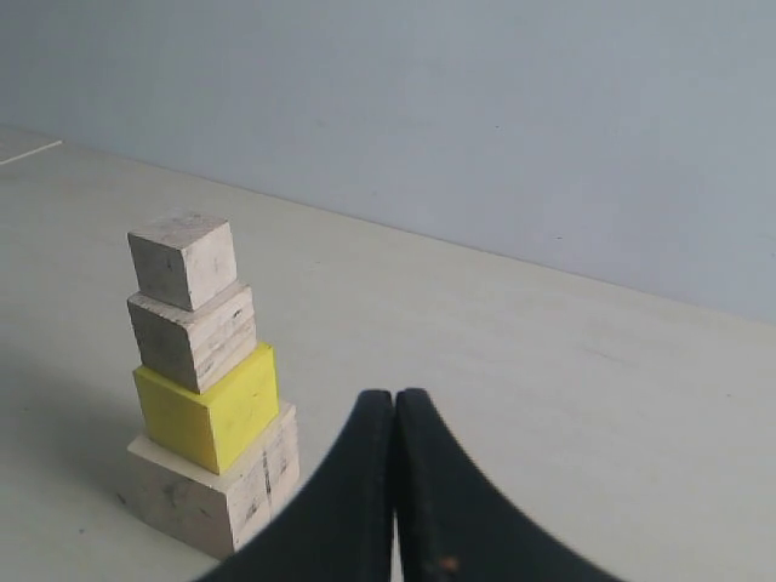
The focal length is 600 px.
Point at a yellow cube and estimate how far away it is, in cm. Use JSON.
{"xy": [209, 427], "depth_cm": 34.9}
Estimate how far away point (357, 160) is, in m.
0.78
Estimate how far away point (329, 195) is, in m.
0.83
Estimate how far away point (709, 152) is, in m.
0.60
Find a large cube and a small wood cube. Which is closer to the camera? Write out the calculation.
Large cube: at (214, 512), depth ≈ 37.7 cm
Small wood cube: at (184, 261), depth ≈ 31.2 cm
Comparison: 31.2 < 37.7
Closer to the camera: small wood cube
